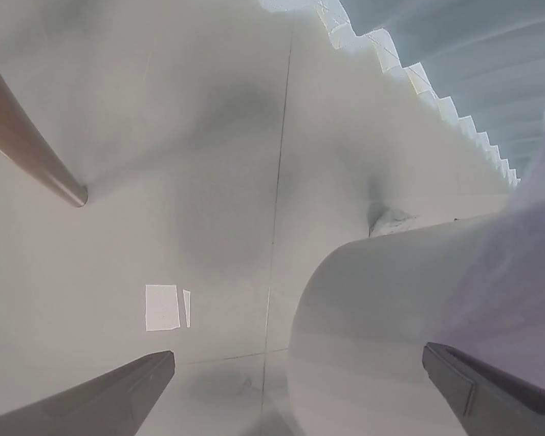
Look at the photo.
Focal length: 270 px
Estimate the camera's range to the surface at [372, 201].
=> approx. 63.1 cm
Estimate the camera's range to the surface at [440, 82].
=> approx. 71.8 cm
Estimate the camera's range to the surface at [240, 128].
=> approx. 44.8 cm
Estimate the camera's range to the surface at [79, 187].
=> approx. 29.3 cm
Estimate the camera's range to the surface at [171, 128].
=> approx. 39.4 cm
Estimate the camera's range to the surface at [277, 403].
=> approx. 47.9 cm
